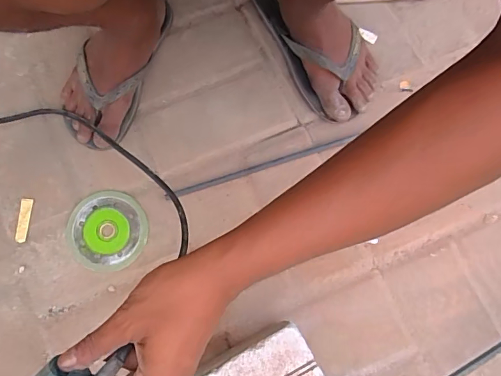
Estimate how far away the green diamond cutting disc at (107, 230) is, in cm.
55.3
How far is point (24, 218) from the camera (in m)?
0.555
